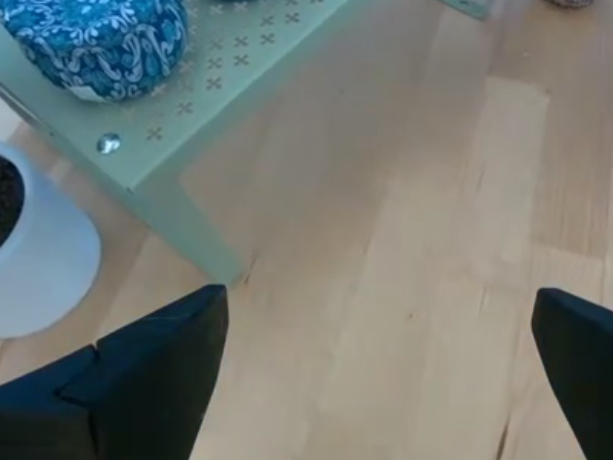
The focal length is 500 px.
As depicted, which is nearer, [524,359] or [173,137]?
[173,137]

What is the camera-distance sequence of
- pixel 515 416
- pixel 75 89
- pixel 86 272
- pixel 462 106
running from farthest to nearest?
pixel 462 106
pixel 86 272
pixel 515 416
pixel 75 89

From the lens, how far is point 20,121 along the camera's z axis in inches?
15.30

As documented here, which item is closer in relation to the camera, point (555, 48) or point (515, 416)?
point (515, 416)

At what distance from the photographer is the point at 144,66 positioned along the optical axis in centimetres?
18.4

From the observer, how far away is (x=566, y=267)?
0.297m

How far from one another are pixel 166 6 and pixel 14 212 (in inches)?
5.97

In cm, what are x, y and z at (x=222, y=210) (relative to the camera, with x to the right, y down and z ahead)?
(-5.6, -1.3, 33.7)

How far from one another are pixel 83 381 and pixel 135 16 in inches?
5.60

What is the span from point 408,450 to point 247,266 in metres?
0.142

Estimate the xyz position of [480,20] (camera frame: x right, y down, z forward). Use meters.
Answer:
(0.145, -0.174, 0.400)

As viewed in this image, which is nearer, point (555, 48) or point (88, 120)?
point (88, 120)

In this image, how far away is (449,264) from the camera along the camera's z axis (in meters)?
0.305

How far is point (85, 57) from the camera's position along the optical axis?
0.171 meters

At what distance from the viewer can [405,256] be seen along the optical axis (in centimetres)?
31.0

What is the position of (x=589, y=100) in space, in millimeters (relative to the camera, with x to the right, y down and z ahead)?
(210, -96, 354)

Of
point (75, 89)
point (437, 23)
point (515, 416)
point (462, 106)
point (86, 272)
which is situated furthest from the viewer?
point (437, 23)

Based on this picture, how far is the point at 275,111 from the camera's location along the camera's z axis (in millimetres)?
373

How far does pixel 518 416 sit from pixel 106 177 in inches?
9.28

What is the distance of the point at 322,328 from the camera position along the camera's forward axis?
0.966 feet

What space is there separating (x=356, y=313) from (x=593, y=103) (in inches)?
9.38

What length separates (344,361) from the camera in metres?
0.285
